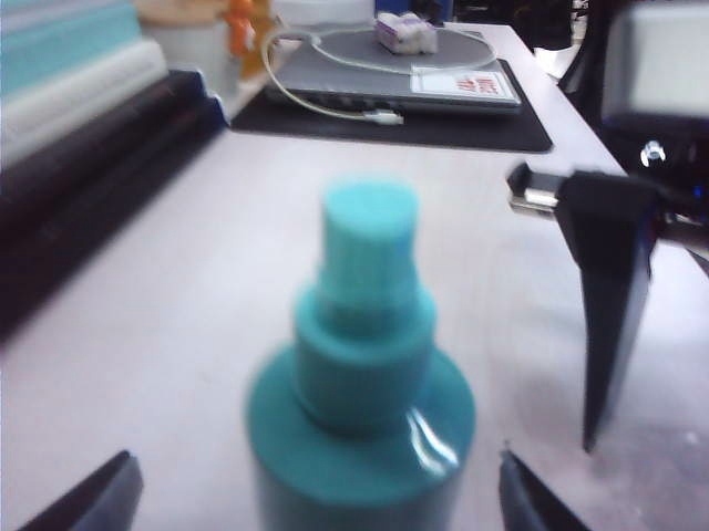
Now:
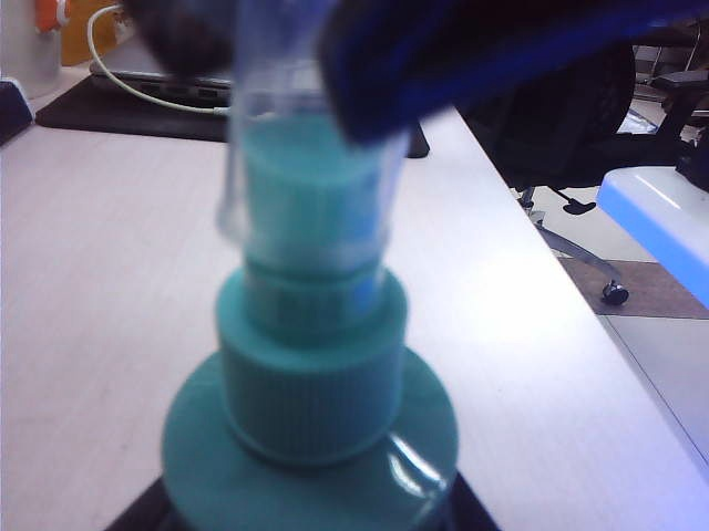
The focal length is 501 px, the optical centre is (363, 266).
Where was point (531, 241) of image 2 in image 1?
hidden
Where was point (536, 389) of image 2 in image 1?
[658, 337]
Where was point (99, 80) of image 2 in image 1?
[273, 94]
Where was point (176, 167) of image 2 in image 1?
[340, 163]
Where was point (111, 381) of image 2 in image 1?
hidden
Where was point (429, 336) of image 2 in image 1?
[562, 293]
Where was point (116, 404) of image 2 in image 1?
hidden
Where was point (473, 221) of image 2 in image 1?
hidden
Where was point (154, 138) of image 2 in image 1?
[319, 140]
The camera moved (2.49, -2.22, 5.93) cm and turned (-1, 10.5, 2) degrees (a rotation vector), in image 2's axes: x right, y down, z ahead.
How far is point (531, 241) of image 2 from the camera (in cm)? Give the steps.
Match in image 1: hidden, so can't triangulate
Estimated depth ~ 27.5 cm
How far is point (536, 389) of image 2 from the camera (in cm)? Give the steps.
Match in image 1: (658, 337)
Lens distortion: small
Without the rotation = (658, 337) rotated by (1, -10.5, -2) degrees = (547, 315)
Disparity in y = 315 - 389 = -74 px
Pixels from centre = 315 - 266 = 49 px
Depth = (focal length * move down - pixels from centre * move ahead) / disparity = (501 * (-2.22) - 49 * 5.93) / (-74) = (-1112.22 - 290.57) / (-74) = -1402.79 / (-74) = 19.0 cm
